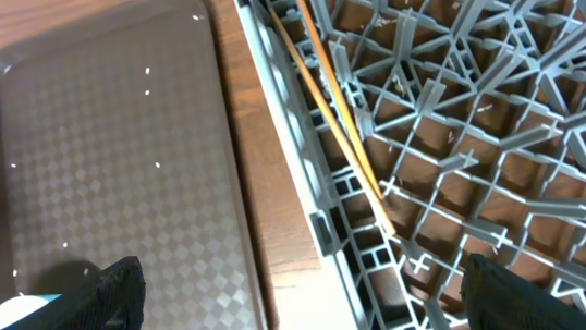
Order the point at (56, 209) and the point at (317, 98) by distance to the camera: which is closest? The point at (317, 98) is closest.
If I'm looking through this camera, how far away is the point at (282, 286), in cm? I'd say 33.7 cm.
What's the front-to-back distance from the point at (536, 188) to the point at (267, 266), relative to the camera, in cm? The point at (267, 266) is farther by 6.0 cm.
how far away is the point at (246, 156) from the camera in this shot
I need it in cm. 35.6 cm.
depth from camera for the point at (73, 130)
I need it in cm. The camera is 40.5 cm from the point at (73, 130).
